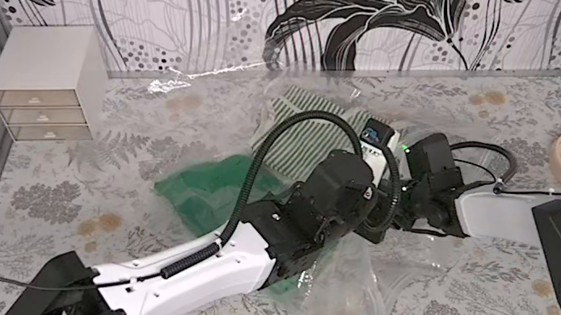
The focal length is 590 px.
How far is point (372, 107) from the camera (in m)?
1.144
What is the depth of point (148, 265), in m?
0.512
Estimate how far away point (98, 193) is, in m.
1.052
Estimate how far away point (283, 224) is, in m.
0.620
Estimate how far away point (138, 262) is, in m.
0.512
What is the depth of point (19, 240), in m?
0.994
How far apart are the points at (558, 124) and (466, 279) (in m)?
0.411
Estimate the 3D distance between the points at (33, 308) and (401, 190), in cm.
58.1
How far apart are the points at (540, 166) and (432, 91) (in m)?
0.251
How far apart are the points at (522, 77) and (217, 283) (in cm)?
93.8
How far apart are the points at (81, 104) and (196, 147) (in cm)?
22.2
